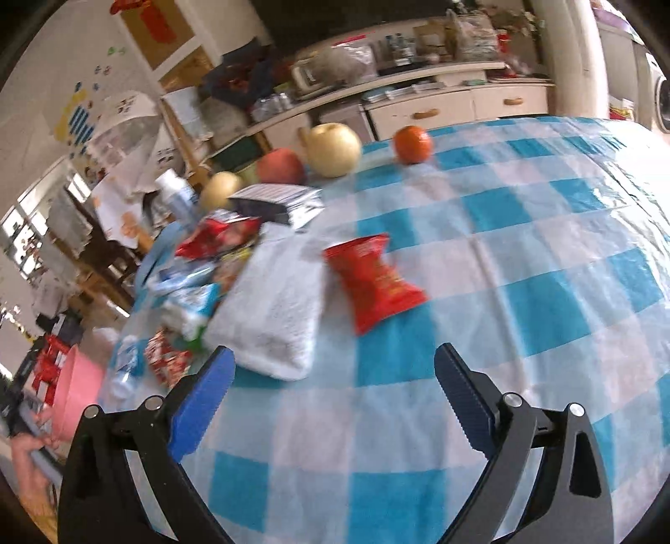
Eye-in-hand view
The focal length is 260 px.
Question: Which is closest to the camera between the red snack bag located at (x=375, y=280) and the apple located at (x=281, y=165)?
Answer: red snack bag

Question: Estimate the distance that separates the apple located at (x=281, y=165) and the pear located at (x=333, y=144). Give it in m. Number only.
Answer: 0.085

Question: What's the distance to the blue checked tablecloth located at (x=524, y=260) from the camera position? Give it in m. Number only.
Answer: 0.161

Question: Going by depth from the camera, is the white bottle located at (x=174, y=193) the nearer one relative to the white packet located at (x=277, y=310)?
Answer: no

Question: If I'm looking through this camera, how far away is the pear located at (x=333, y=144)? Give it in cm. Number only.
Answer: 30.4

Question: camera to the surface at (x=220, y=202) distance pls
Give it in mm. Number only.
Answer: 366

